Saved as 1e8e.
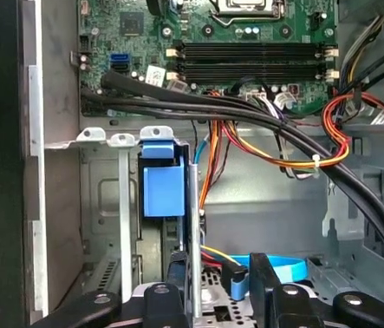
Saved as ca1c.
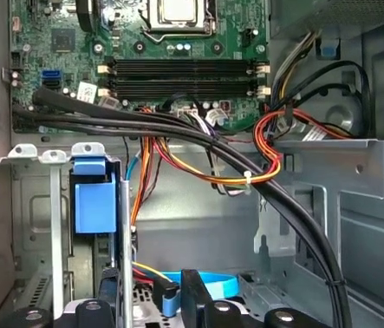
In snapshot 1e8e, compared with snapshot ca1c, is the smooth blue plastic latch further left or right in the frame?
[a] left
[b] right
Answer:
[b]
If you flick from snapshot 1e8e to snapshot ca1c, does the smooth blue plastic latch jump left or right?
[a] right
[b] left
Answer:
[b]
